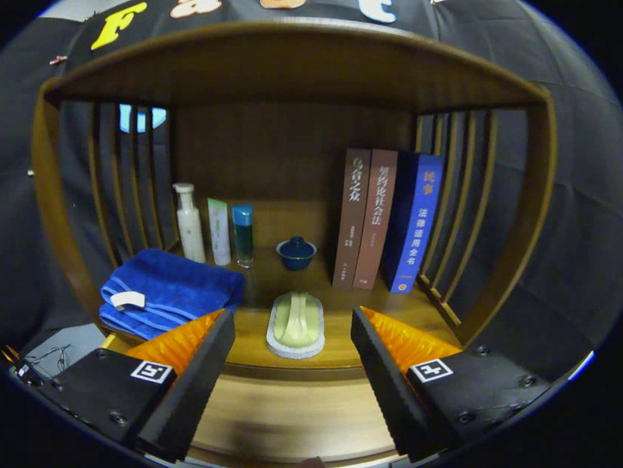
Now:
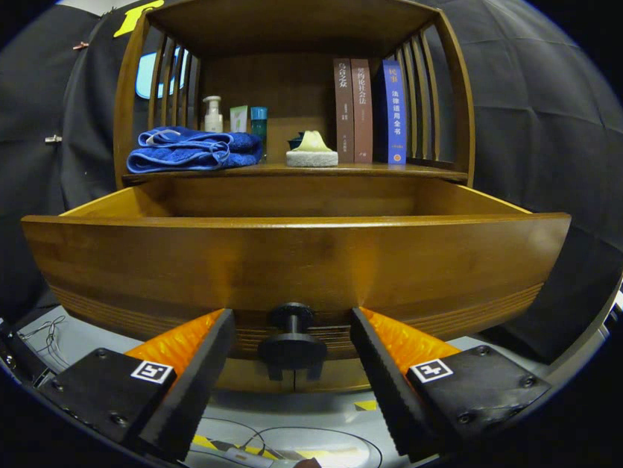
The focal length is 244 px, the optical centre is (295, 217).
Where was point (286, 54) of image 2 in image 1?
[283, 107]
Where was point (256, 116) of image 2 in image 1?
[239, 221]
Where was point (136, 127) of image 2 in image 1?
hidden
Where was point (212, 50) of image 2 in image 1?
[180, 103]
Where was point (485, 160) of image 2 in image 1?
[501, 232]
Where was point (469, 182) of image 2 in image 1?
hidden
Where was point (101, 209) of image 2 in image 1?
hidden
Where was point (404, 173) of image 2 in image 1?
hidden
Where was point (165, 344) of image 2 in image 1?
on the gripper
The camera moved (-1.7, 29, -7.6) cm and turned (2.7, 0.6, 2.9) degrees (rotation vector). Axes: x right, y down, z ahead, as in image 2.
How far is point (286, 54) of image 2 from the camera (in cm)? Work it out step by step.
Same point in image 1: (283, 107)
Lens distortion: too large to triangulate
Depth by eye ≈ 53.3 cm
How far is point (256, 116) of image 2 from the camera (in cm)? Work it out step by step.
Same point in image 1: (239, 221)
Lens distortion: too large to triangulate
Depth by eye ≈ 49.9 cm
